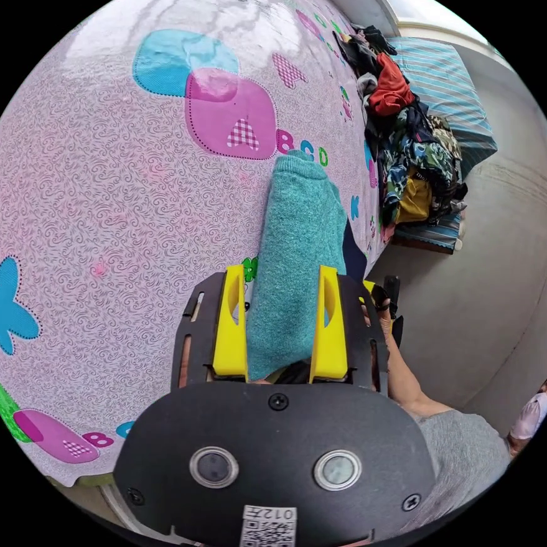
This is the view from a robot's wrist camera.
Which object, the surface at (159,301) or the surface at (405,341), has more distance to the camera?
surface at (405,341)
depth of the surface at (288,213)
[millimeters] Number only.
180
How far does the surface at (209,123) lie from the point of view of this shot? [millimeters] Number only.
127
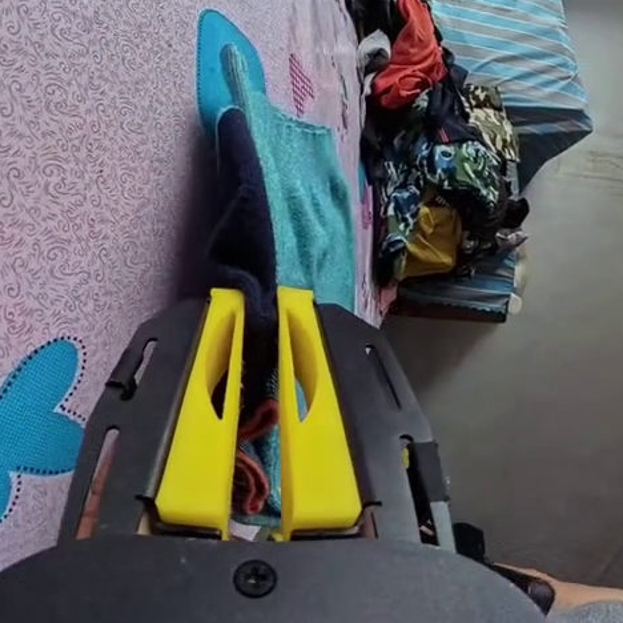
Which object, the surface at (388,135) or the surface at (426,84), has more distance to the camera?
surface at (388,135)
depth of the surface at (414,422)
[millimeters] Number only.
84
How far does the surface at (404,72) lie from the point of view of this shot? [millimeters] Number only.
827
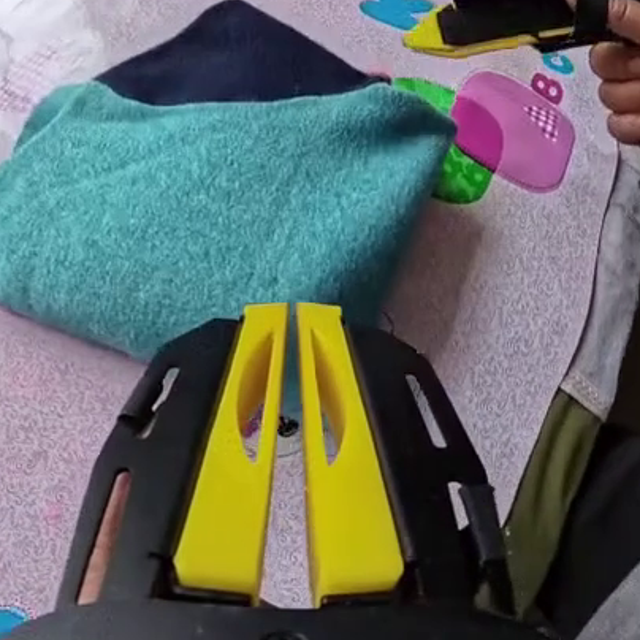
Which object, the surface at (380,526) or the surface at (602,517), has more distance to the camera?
surface at (602,517)
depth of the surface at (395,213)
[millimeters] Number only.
262
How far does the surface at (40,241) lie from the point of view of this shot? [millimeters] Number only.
236
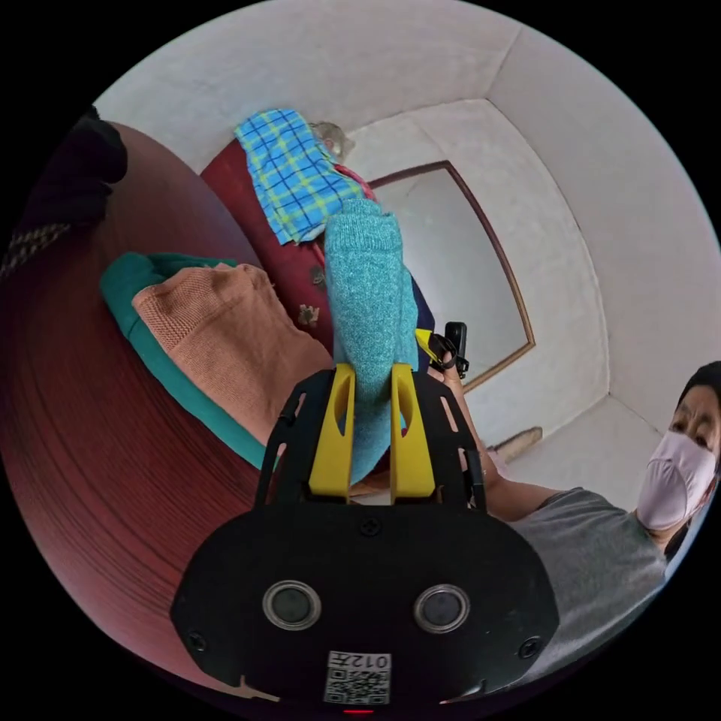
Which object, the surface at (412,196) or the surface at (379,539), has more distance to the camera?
surface at (412,196)
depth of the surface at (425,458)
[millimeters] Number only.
71
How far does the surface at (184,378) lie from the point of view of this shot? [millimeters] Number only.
231
